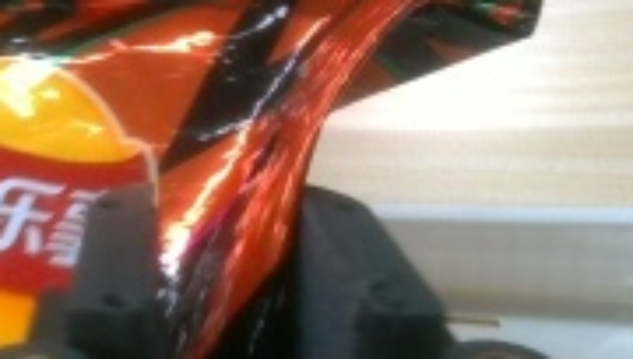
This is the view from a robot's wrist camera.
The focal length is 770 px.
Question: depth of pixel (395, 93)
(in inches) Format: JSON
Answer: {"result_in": 12.6}

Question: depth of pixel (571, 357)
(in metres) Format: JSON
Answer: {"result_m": 0.233}

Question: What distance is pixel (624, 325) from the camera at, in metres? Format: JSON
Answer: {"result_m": 0.237}

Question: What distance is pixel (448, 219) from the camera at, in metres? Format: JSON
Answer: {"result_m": 0.233}

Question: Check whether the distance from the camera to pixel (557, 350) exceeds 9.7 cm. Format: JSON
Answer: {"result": true}

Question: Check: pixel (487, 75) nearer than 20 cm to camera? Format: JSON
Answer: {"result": false}

